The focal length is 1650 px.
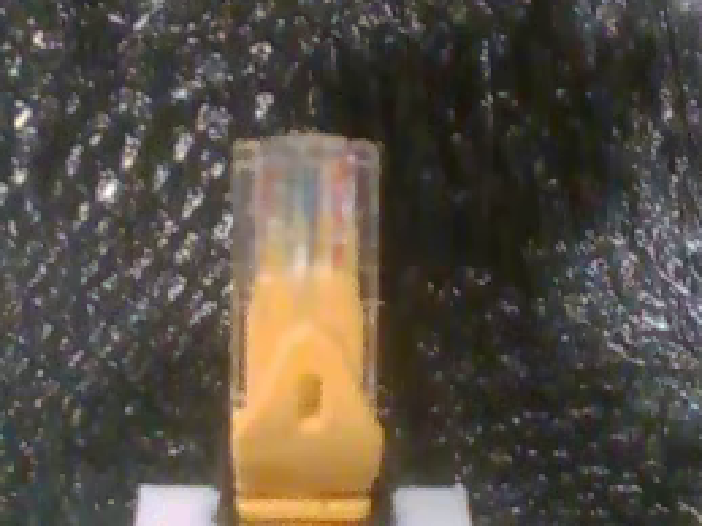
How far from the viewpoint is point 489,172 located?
367 mm

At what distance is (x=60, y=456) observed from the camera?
1.221 ft

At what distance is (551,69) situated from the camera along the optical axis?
1.204 feet

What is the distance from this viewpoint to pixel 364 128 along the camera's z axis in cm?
37.0

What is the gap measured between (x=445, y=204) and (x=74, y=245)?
85 millimetres

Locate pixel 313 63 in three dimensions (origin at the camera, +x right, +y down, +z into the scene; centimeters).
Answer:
(-0.9, -4.5, 37.2)

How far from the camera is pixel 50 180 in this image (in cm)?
37.7

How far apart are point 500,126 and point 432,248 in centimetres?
3.1

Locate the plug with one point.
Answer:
(304, 220)

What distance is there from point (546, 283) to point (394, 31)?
0.217 feet

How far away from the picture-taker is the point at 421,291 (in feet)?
1.20

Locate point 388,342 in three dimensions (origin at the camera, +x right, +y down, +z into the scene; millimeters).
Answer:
(8, 18, 366)

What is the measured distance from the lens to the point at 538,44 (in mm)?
367

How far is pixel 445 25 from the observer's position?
0.37m

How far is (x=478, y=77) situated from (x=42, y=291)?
4.34 inches
